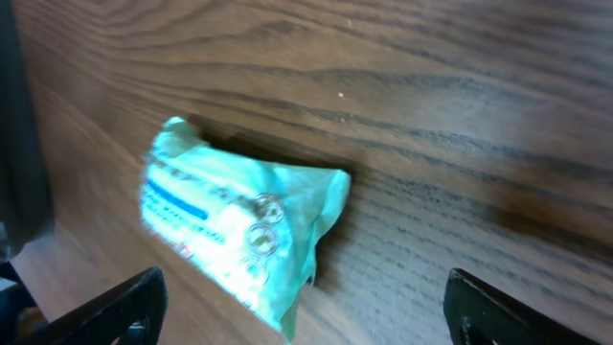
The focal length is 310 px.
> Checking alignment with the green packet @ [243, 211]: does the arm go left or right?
Looks like left.
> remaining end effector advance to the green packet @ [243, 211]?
Approx. 0.035 m.
